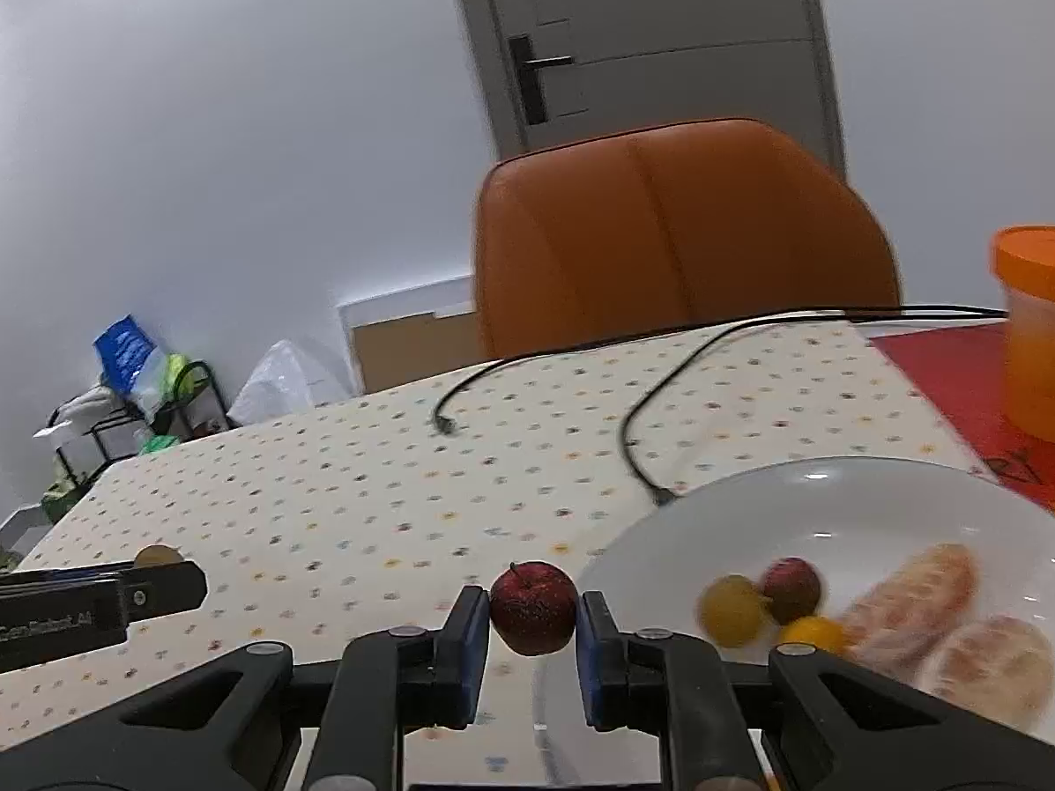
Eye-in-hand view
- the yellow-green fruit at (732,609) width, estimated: 2.5 cm.
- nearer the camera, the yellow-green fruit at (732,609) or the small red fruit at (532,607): The small red fruit.
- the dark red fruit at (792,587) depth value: 22.3 cm.
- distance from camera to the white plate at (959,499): 22.7 cm.
